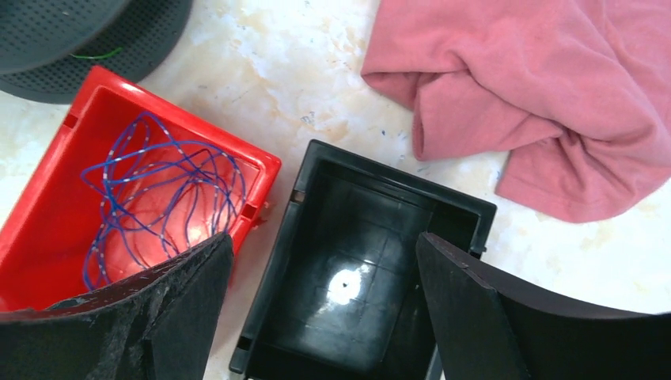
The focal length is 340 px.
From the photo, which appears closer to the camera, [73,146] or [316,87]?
[73,146]

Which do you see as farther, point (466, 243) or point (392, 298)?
point (392, 298)

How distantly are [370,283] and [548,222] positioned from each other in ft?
0.529

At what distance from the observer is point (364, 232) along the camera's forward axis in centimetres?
27.6

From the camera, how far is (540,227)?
0.949 ft

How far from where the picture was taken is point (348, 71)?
0.280 metres

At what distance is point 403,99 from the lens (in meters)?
0.268

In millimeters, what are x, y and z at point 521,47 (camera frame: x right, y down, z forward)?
(125, -97, 229)

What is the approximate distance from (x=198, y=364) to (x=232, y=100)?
212mm

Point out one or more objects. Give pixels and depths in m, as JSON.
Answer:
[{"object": "black rectangular plastic bin", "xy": [396, 178], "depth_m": 0.205}, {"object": "red rectangular plastic bin", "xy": [181, 114], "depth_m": 0.193}, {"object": "crumpled pink cloth", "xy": [538, 88], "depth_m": 0.233}]

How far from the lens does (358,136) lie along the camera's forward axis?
0.280 meters

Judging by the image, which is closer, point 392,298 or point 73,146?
point 73,146

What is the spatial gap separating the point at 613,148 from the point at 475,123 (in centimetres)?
10.7

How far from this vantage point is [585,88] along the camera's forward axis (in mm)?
240

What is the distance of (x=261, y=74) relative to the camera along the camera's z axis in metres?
0.275

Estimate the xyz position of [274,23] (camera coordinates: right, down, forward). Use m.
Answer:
(-0.050, -0.137, 0.277)

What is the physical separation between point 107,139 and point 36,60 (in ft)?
0.188

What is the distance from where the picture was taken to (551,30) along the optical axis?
0.230m
